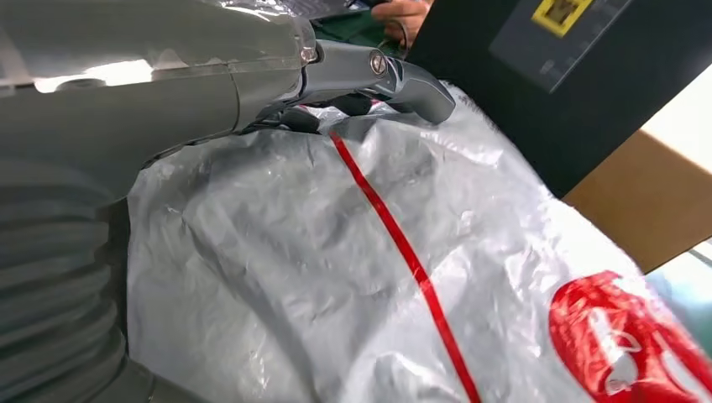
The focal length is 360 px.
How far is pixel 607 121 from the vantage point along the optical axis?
22.0 centimetres

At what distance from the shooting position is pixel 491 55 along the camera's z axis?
0.768ft

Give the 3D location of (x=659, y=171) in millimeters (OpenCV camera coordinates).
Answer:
(270, -30, 321)

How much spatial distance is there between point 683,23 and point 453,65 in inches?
4.72

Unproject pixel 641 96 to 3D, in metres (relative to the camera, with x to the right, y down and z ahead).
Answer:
(0.163, -0.062, 0.206)

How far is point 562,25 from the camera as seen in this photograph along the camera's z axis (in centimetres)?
20.8

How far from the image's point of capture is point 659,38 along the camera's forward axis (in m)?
0.19

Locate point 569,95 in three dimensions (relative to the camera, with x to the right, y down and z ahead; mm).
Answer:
(132, -68, 223)

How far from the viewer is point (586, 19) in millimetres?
201

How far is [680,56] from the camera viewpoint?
19.0 centimetres

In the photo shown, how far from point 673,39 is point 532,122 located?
0.260 feet

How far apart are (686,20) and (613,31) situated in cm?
3.0

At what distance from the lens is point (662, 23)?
18.7cm

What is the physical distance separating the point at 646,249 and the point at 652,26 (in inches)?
10.03

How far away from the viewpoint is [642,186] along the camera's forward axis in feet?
1.09

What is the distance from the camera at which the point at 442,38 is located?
0.801 feet

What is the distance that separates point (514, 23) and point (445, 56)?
0.153 ft

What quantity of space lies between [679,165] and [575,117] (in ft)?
0.54
